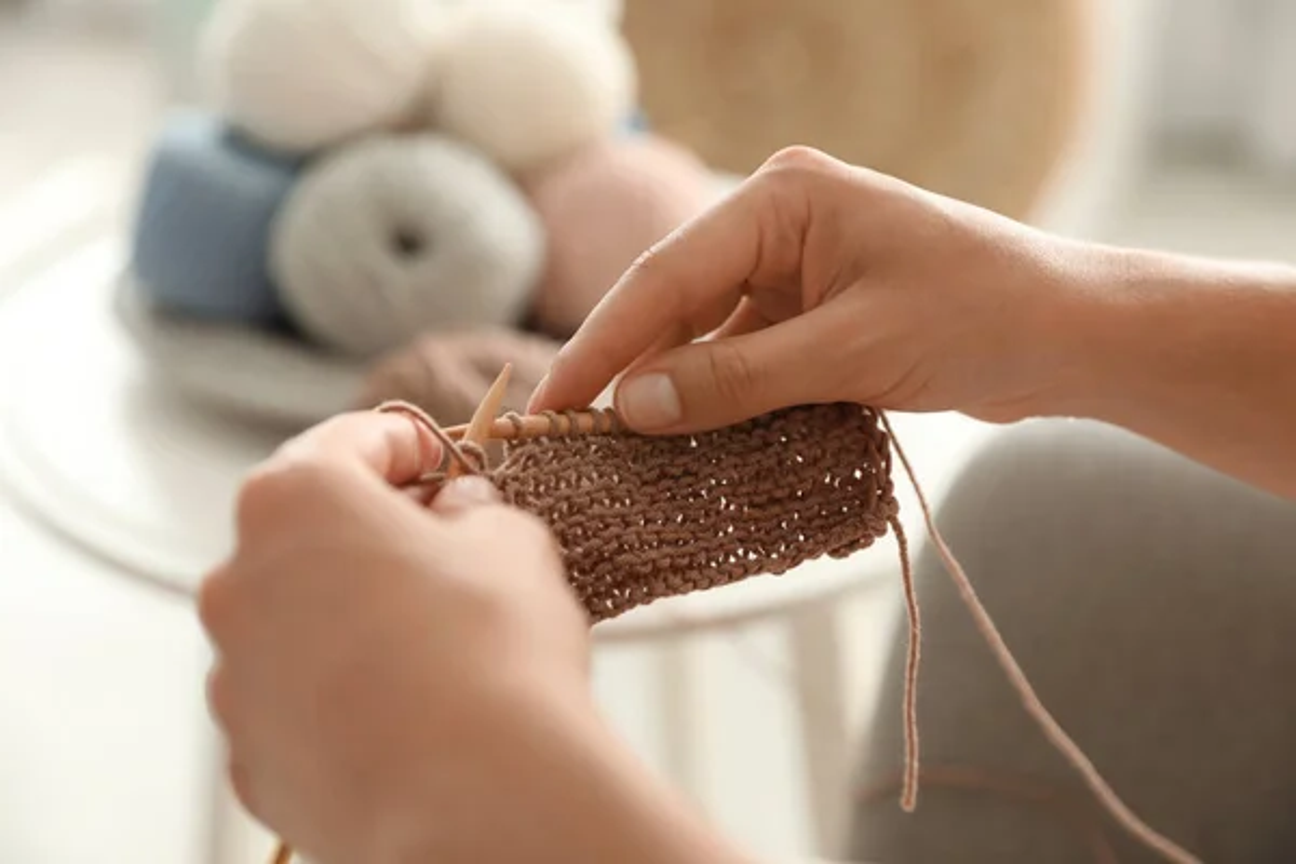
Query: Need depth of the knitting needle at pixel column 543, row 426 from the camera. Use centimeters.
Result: about 63.8 centimeters
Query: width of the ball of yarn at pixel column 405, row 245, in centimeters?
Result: about 9.7 centimeters
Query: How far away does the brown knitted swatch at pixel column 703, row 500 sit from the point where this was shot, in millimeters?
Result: about 652 millimeters
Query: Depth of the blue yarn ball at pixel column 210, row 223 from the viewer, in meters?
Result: about 0.917 meters
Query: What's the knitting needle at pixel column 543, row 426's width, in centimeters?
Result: about 0.5 centimeters
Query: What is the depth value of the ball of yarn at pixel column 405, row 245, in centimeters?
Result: about 91.8 centimeters
